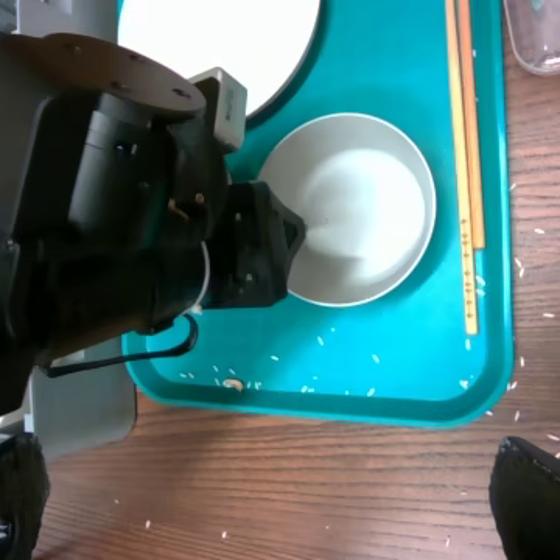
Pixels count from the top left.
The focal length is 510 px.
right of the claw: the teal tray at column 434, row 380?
Yes

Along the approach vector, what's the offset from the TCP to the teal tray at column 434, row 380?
20.2 cm

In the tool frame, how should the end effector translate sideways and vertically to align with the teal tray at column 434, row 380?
Right by 10.9 cm and down by 12.7 cm

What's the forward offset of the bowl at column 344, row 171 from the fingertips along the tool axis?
28.4 cm

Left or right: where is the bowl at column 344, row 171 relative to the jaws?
Right

